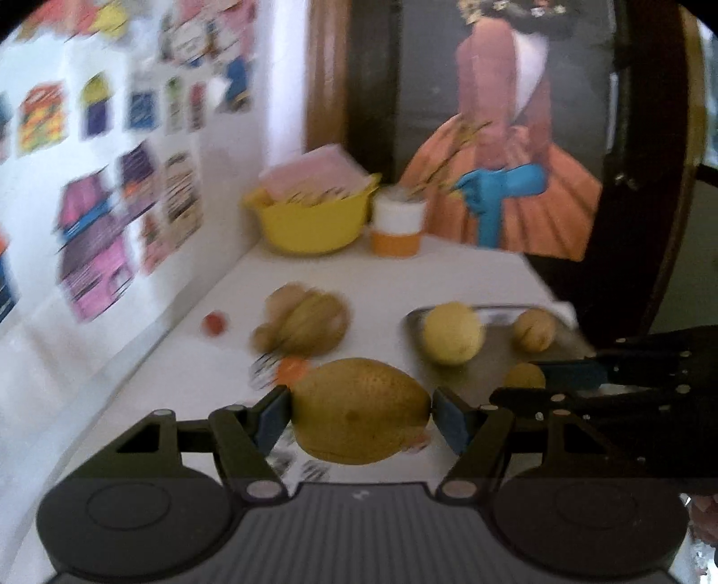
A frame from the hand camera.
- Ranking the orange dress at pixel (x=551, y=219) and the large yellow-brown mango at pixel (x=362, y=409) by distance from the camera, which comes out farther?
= orange dress
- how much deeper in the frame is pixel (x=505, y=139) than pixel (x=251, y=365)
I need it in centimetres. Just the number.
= 40.4
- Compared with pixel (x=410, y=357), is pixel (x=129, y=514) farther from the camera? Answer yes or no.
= No
